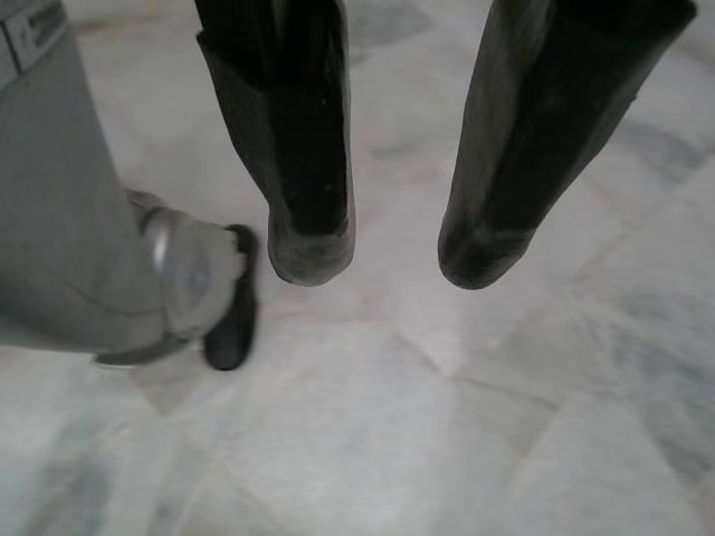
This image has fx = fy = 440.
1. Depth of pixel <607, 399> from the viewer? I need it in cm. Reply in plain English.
The distance between the lens and pixel <607, 399> is 59.0 cm.
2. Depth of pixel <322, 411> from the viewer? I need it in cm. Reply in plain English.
The distance between the lens and pixel <322, 411> is 57.2 cm.
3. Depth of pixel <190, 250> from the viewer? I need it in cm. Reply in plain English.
The distance between the lens and pixel <190, 250> is 28.0 cm.
